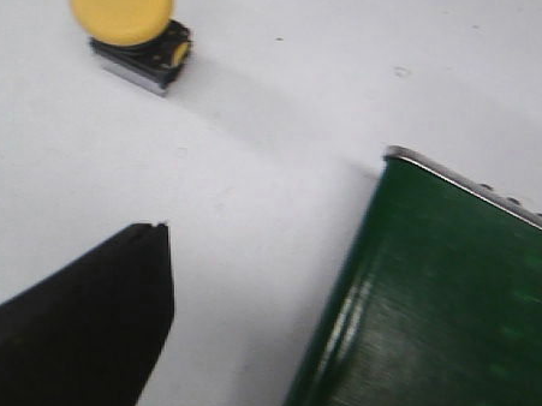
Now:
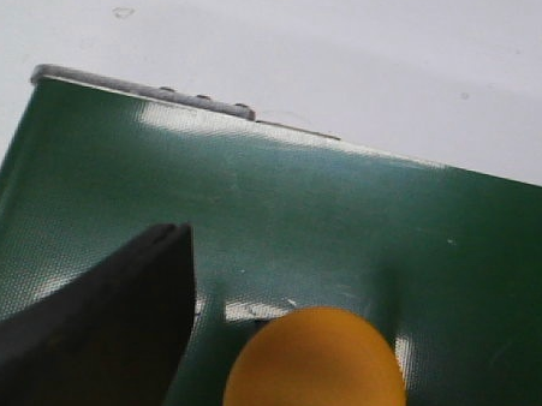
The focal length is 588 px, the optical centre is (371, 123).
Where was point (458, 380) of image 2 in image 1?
out of view
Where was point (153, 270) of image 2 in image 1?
on the gripper
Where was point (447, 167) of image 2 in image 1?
out of view
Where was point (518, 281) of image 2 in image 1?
out of view
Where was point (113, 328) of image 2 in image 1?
on the gripper
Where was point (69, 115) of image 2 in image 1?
[418, 198]
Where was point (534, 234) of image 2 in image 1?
out of view
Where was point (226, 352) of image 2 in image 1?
out of view
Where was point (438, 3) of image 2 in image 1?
out of view
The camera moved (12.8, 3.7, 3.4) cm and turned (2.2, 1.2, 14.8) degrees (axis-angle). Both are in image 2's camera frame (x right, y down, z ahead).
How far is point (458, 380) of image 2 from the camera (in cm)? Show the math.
In image 1: out of view, so can't triangulate
Estimated depth: about 20.0 cm
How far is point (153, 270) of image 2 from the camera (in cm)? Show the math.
In image 1: it moves with the camera, so can't triangulate
Estimated depth: about 9.4 cm
